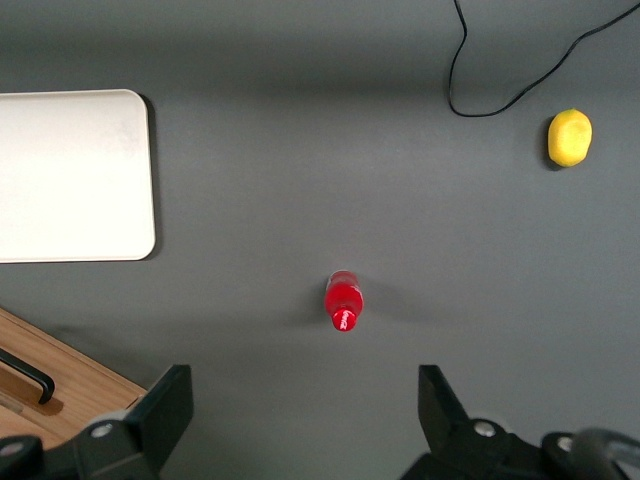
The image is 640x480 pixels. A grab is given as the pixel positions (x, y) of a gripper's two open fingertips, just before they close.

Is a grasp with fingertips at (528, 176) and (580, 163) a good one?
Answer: No

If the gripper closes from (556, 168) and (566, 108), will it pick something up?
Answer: Yes

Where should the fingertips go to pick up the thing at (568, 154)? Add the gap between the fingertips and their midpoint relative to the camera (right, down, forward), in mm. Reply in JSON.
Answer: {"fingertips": [[559, 169], [566, 109]], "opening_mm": 90, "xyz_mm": [361, -153, 579]}

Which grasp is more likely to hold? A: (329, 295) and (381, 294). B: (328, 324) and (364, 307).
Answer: B

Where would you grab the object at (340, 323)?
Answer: [[318, 303], [372, 314]]

